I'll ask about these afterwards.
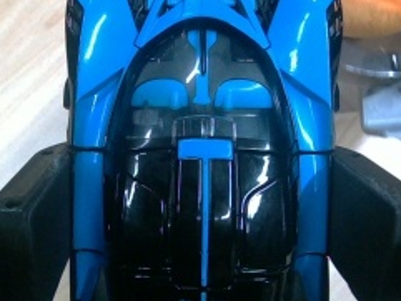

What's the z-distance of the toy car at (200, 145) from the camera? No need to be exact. It's 7 centimeters away.
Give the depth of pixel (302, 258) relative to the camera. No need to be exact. It's about 8 centimeters away.
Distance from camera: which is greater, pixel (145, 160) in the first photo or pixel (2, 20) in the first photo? Pixel (2, 20) in the first photo is further.
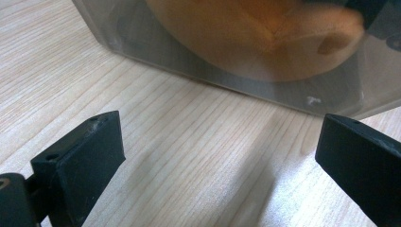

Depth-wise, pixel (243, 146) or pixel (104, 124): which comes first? That would be pixel (104, 124).
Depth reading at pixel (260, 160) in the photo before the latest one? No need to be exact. 8 centimeters, roughly.
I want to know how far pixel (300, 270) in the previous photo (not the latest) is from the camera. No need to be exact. About 8 centimeters.
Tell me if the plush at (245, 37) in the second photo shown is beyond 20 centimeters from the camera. No.
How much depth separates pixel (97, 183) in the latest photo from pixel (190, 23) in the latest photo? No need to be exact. I'd say 2 centimeters.
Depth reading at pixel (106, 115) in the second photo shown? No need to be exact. Pixel (106, 115) in the second photo shown sits about 8 centimeters away.
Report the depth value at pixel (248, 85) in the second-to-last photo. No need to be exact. Close to 8 centimeters.
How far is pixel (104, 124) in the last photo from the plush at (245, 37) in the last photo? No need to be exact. I'd say 7 centimeters.
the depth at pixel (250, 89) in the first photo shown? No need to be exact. Around 8 centimeters.
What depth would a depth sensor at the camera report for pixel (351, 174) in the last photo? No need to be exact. Estimated at 8 centimeters.
